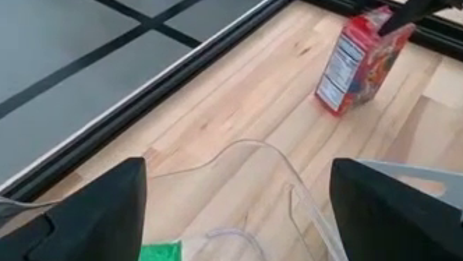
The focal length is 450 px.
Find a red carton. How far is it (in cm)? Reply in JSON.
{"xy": [366, 50], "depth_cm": 47.9}
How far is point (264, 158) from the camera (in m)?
0.496
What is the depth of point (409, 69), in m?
0.637
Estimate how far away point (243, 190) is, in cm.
46.3
